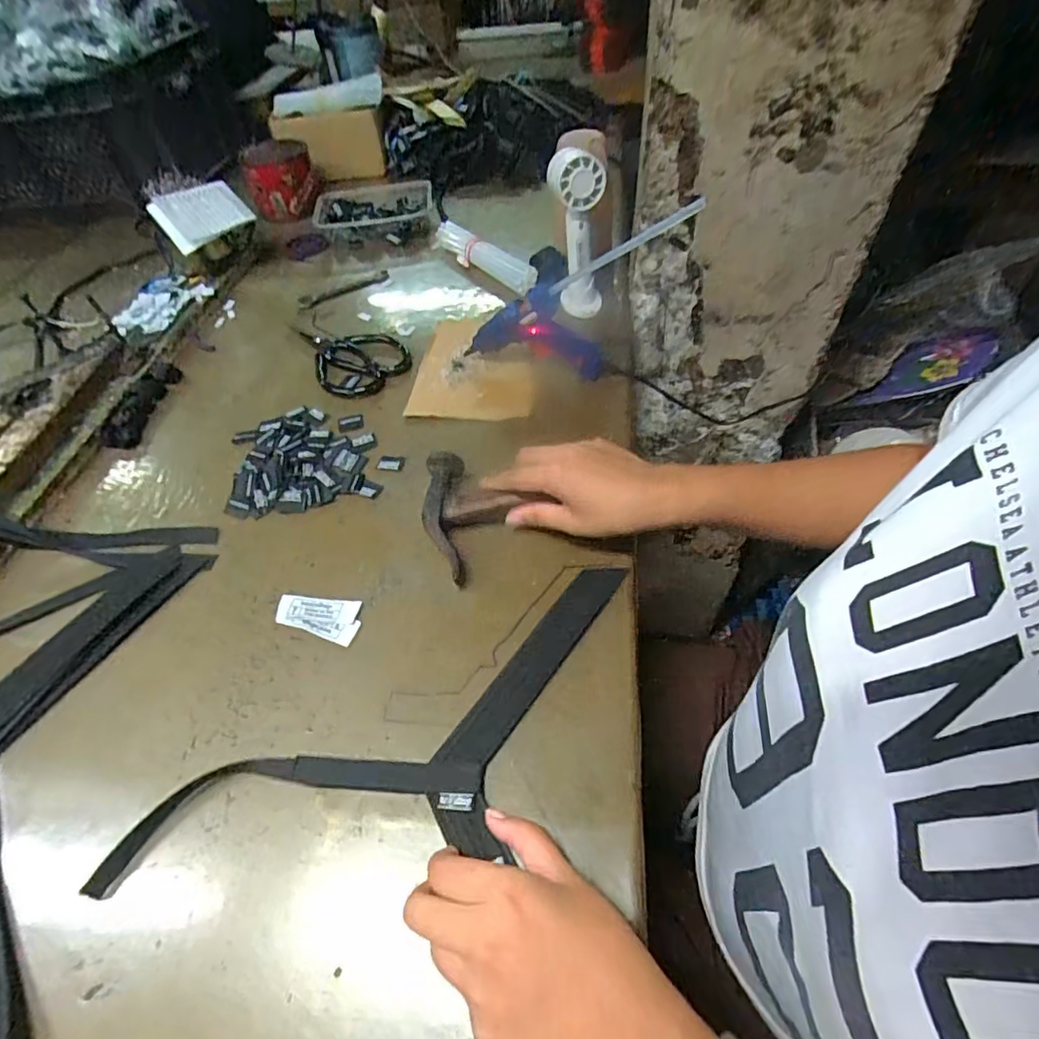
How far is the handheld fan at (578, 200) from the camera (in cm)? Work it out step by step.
Endpoints: (576, 146), (576, 319)
Actual size ~ 19.2 cm
Apparent size = 319 - 146 = 173 px
Focal length ~ 560 px
Distance = focal length * actual size / apparent size = 560 * 19.2 / 173 = 62.2 cm
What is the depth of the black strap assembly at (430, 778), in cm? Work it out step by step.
Endpoints: (80, 888), (609, 603)
Actual size ~ 38.0 cm
Apparent size = sqrt((609 - 80)**2 + (888 - 603)**2) = 601 px
Distance = focal length * actual size / apparent size = 560 * 38.0 / 601 = 35.4 cm
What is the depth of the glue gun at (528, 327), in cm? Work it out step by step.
Endpoints: (473, 336), (606, 365)
Actual size ~ 13.6 cm
Apparent size = sqrt((606 - 473)**2 + (365 - 336)**2) = 136 px
Distance = focal length * actual size / apparent size = 560 * 13.6 / 136 = 56.0 cm
